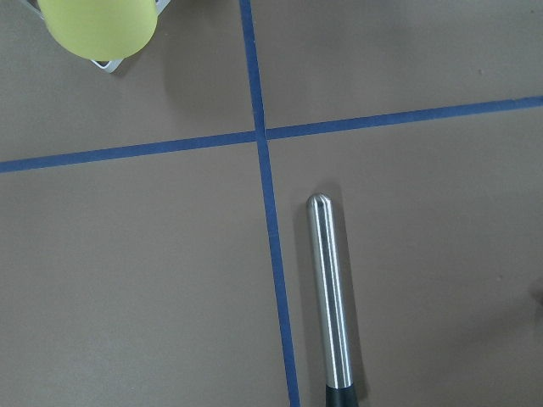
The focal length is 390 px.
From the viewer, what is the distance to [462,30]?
0.358 meters

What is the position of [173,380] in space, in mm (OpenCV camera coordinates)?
(-92, 164, 370)

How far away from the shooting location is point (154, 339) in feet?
1.209

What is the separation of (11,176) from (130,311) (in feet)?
0.539

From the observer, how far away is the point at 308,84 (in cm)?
35.9

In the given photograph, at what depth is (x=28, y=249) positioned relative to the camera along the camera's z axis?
36.3 centimetres

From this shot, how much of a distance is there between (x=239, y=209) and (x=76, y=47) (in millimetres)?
179

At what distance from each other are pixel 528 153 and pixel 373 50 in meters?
0.172

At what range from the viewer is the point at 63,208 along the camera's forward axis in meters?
0.362

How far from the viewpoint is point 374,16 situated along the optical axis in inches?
14.03

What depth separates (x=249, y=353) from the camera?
1.214 ft

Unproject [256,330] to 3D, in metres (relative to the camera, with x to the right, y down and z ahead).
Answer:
(-0.014, 0.116, 0.369)

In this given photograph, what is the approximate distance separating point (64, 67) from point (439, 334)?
424 millimetres

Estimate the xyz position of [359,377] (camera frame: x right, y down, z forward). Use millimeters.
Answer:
(82, 162, 373)

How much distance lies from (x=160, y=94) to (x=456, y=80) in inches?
10.59

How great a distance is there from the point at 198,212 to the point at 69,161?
0.413 feet

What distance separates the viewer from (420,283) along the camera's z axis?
0.369 m

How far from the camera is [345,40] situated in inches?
14.06
